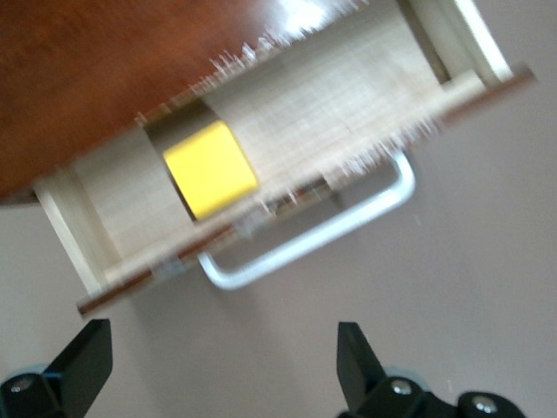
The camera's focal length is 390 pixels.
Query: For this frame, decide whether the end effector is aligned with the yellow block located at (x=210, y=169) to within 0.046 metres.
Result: nope
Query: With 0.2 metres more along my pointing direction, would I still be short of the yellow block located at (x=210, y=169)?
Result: nope
